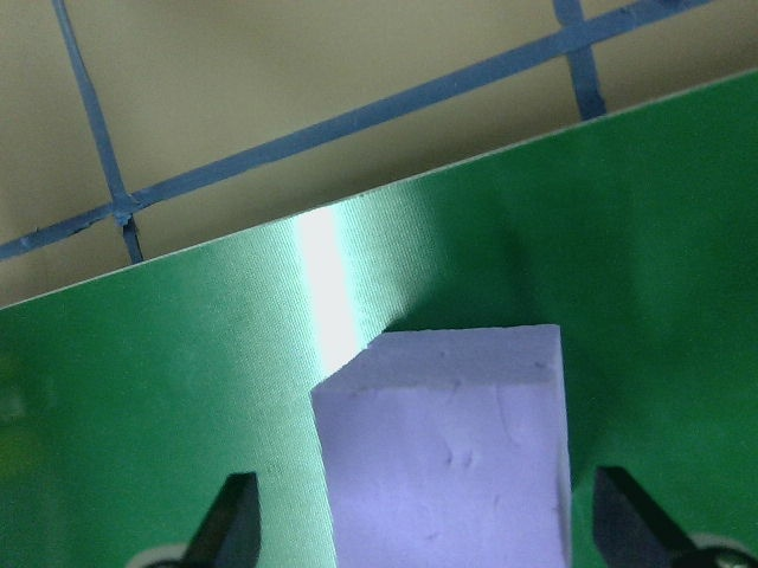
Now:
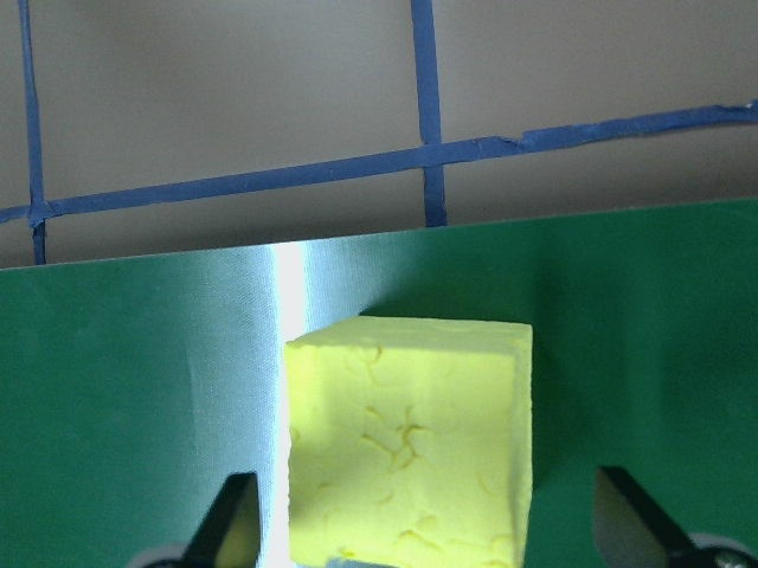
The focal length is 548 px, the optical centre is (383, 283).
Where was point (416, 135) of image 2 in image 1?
[550, 18]
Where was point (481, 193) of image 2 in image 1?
[644, 67]
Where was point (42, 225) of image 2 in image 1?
[130, 221]
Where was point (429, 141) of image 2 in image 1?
[568, 22]
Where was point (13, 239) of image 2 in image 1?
[103, 242]
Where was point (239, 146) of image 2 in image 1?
[338, 81]
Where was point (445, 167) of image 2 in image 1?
[594, 47]
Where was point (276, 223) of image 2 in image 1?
[399, 158]
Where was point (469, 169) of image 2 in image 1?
[624, 43]
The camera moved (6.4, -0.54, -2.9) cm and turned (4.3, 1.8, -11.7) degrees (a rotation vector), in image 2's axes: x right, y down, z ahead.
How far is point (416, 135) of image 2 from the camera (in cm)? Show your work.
In image 1: (550, 18)
Lens distortion: small
With the camera's turn undone = (550, 18) rotated by (-4.3, -1.8, 11.7) degrees = (571, 105)
Shift in x = 571 − 416 = 155 px
Pixels from centre = 571 − 383 = 188 px
Depth = (focal length × move right − pixels from centre × move ahead) ÷ shift = (548 × 6.4 − 188 × (-2.9)) ÷ 155 = (3507.2 − (-545.2)) ÷ 155 = 4052.4 ÷ 155 = 26.1 cm
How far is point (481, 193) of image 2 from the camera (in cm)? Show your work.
In image 1: (644, 67)
Lens distortion: small
With the camera's turn undone = (644, 67) rotated by (-4.3, -1.8, 11.7) degrees = (650, 169)
Shift in x = 650 − 481 = 169 px
Pixels from centre = 650 − 383 = 267 px
Depth = (focal length × move right − pixels from centre × move ahead) ÷ shift = (548 × 6.4 − 267 × (-2.9)) ÷ 169 = (3507.2 − (-774.3)) ÷ 169 = 4281.5 ÷ 169 = 25.3 cm
